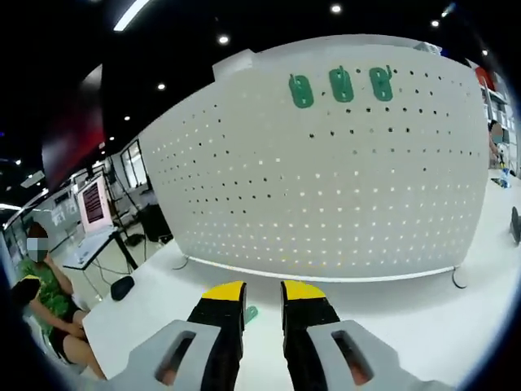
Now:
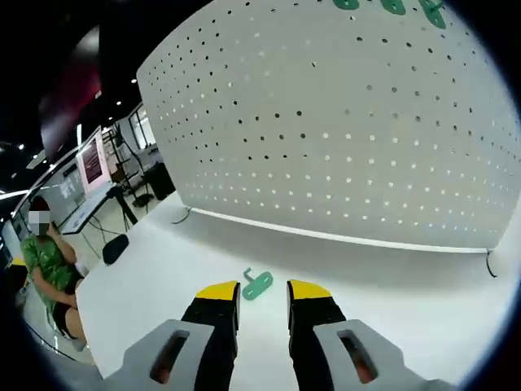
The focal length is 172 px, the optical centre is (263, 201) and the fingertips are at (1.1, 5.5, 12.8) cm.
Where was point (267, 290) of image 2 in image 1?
[255, 319]
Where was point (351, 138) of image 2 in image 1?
[322, 194]
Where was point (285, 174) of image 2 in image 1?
[273, 224]
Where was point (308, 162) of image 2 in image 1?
[291, 214]
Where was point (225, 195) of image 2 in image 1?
[219, 244]
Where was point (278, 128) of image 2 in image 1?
[266, 189]
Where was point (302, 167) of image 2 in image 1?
[286, 218]
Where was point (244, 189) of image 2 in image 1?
[237, 237]
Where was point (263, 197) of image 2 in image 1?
[255, 243]
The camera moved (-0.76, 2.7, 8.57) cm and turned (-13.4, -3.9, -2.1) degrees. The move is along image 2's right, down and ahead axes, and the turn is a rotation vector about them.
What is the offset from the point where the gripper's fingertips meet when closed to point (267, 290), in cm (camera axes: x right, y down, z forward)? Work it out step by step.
In image 1: (255, 319)
Lens distortion: too large to triangulate
Depth ≈ 19.7 cm
Right of the camera ≈ 0.5 cm
Down from the camera ≈ 11.2 cm
From the fingertips = (right, down, depth) - fingertips = (0.5, 11.2, 19.7) - (1.1, 5.5, 12.8) = (-0.6, 5.7, 6.9) cm
Between the fingers? no
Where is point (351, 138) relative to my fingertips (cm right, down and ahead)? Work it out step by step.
In image 1: (322, 194)
Lens distortion: too large to triangulate
Depth ≈ 15.1 cm
Right of the camera ≈ 9.0 cm
Down from the camera ≈ -6.5 cm
From the fingertips = (right, down, depth) - fingertips = (9.0, -6.5, 15.1) - (1.1, 5.5, 12.8) = (7.9, -12.0, 2.3) cm
Between the fingers? no
